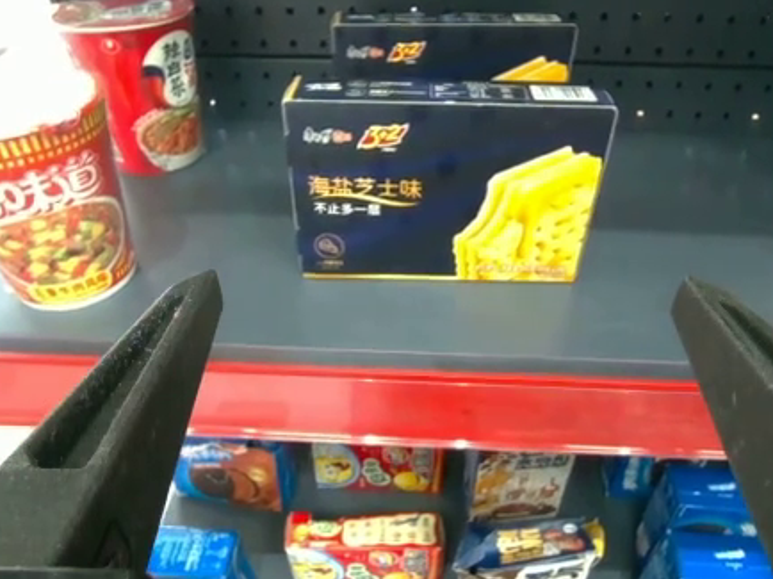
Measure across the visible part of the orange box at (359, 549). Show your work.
Physical size ≈ 15.3 cm
Endpoints: (285, 549), (442, 551)
Apparent size = √((442 - 285)² + (551 - 549)²) = 157 px
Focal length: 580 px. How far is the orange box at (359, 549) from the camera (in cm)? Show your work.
Distance from the camera = focal length × physical size / apparent size = 580 × 15.3 / 157 = 56.5 cm
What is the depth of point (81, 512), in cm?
7.1
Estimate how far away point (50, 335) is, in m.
0.30
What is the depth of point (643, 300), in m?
0.32
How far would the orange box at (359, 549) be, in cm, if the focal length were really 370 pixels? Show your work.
Distance from the camera = focal length × physical size / apparent size = 370 × 15.3 / 157 = 36.1 cm
